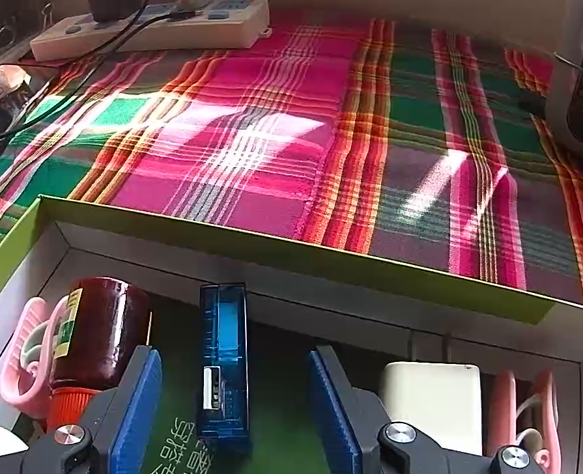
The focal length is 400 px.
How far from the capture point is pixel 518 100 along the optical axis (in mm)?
266

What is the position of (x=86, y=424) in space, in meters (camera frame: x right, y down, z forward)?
(-0.044, 0.042, 0.073)

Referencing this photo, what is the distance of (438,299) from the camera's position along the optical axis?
0.12 metres

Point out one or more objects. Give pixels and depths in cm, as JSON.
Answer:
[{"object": "white block", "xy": [432, 406], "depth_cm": 10.4}, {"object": "red cap", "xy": [68, 409], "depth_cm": 9.5}]

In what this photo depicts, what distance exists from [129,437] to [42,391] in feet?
0.20

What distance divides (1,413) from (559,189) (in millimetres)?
301

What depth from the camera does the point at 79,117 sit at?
0.25 meters

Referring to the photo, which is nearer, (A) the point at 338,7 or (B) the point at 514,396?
(B) the point at 514,396

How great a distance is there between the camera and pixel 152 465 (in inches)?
4.30

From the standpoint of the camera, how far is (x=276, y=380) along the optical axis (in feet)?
0.43

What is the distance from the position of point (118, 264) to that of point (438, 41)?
0.34 meters

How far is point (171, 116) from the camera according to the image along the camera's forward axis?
0.24 m

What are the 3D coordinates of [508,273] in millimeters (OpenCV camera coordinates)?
(99, 15, 163)

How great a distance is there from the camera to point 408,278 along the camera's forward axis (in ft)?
0.40

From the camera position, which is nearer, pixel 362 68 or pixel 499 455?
pixel 499 455

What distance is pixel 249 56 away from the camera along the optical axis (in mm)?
299

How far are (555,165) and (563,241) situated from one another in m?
0.06
